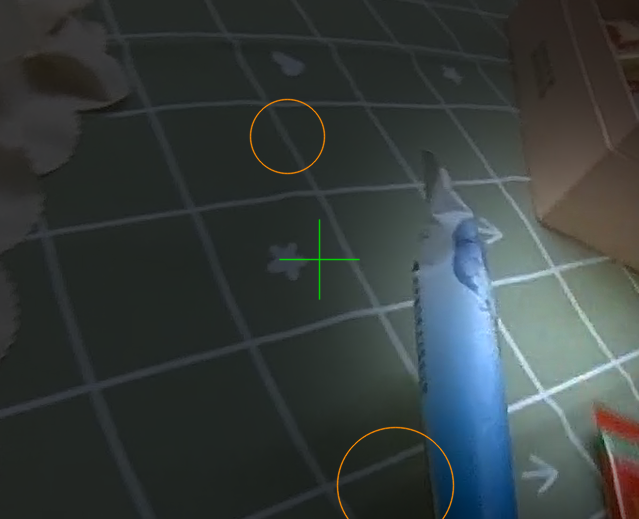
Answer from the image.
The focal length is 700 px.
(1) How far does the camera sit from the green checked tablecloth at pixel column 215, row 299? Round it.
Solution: roughly 8 in
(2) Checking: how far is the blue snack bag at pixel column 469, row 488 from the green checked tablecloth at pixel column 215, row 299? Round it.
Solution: roughly 5 in
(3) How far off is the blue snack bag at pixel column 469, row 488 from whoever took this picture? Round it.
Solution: roughly 5 in
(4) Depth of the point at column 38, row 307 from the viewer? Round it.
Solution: roughly 7 in
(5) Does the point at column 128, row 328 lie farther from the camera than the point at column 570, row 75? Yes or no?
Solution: no
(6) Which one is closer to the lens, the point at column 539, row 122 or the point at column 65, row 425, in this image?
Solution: the point at column 65, row 425
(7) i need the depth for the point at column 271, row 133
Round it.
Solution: roughly 11 in
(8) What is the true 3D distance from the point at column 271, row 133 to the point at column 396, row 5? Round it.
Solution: roughly 7 in
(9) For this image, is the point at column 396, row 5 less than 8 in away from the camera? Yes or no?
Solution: no
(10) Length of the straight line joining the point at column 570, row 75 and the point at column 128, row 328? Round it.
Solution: roughly 10 in
